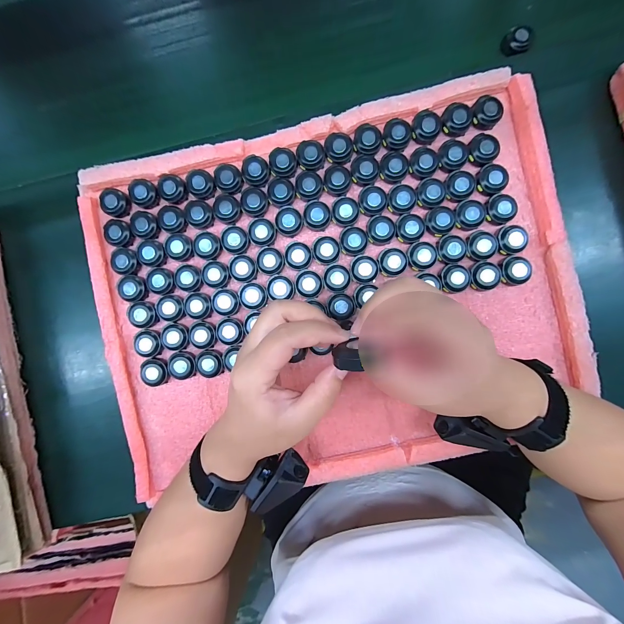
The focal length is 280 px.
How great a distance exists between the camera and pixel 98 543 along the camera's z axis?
54.0 cm

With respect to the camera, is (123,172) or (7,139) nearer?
(123,172)

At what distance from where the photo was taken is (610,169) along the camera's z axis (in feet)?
1.001

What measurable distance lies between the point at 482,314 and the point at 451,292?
0.139ft

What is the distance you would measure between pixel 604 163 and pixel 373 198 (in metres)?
0.263

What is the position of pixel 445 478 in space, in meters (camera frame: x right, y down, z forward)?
(0.177, 0.221, 0.369)

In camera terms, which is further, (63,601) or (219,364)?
(63,601)

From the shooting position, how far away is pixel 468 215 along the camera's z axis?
284mm

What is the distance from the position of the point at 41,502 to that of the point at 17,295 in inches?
9.59

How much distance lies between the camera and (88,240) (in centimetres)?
30.0

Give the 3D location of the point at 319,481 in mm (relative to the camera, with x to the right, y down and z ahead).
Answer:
(7, 177, 288)

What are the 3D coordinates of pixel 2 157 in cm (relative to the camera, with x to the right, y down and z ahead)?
(-47.8, -23.8, 42.9)

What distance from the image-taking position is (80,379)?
330 millimetres

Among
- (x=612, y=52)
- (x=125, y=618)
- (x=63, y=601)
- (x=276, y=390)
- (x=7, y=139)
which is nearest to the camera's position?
(x=276, y=390)

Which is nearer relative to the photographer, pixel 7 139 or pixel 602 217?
pixel 602 217

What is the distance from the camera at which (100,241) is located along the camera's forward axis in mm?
305

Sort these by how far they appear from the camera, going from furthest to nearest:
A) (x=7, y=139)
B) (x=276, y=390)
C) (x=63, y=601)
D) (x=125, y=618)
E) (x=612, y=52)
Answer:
(x=63, y=601) > (x=7, y=139) > (x=612, y=52) > (x=125, y=618) > (x=276, y=390)

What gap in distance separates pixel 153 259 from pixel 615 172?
513mm

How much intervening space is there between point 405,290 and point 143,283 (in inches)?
10.77

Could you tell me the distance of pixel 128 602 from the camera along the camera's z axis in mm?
255

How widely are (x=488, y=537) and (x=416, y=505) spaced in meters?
0.099

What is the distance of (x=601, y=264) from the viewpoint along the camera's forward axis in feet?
0.997

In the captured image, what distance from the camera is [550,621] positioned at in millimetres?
182
